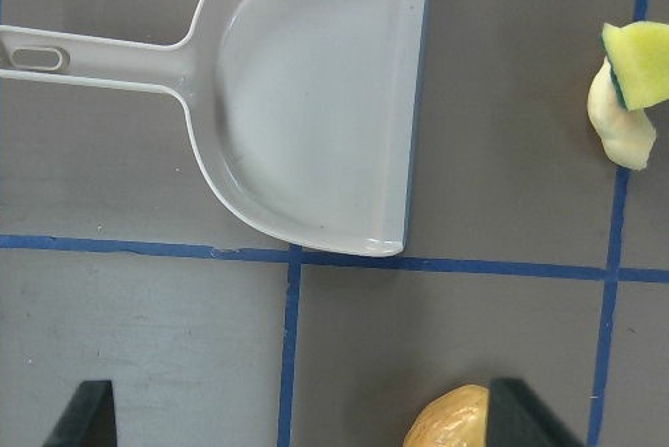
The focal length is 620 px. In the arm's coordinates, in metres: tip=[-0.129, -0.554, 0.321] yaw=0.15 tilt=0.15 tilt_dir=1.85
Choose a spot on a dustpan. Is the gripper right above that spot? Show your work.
Dustpan: at (318, 105)
Going straight down, the gripper lands at: (289, 273)
Offset right in the picture ≈ 0.023 m
Offset up in the picture ≈ 0.127 m
Picture right, in the arm's axes = (cos(yaw), sin(yaw)) = (cos(0.15), sin(0.15)) = (0.989, 0.149)
Picture up, in the arm's axes = (-sin(yaw), cos(yaw)) = (-0.149, 0.989)
Move = offset right · picture right + offset up · picture up = 0.023 · (0.989, 0.149) + 0.127 · (-0.149, 0.989) = (0.004, 0.129) m
New position = tip + move = (-0.129, -0.554) + (0.004, 0.129) = (-0.125, -0.425) m
Length of the move = √(0.004² + 0.129²) = 0.129 m
Lined up (within 0.02 m)? 0.129 ≥ 0.02, so no
